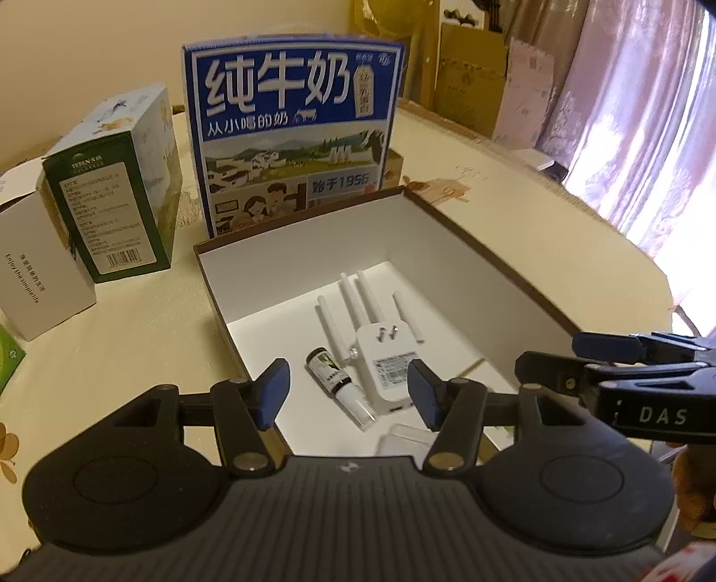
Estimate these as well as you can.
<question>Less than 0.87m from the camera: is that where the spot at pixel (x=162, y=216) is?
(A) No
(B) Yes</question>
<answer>B</answer>
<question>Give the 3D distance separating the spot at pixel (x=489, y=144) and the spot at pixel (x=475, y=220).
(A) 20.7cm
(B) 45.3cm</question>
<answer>B</answer>
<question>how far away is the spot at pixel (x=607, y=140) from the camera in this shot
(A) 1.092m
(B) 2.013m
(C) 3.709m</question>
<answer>A</answer>
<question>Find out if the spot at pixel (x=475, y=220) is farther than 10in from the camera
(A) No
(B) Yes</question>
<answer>B</answer>
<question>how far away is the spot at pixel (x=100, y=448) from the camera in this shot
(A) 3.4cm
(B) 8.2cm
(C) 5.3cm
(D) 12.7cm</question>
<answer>C</answer>
